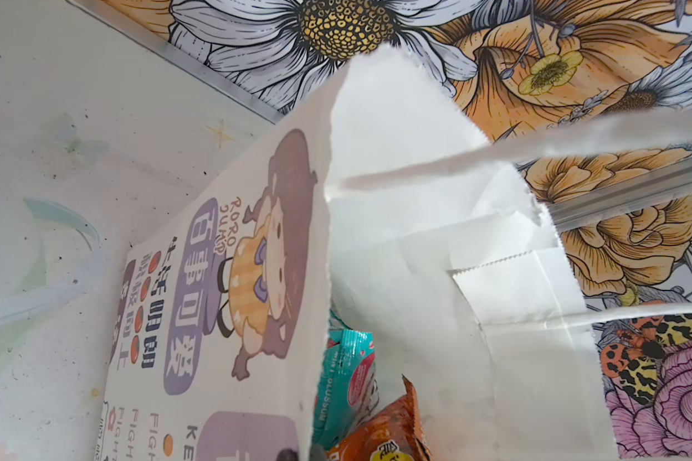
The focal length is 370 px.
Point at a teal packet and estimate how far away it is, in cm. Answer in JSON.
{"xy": [346, 381], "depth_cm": 22.0}
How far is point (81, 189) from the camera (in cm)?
30.3
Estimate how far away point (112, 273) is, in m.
0.302
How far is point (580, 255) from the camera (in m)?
0.691
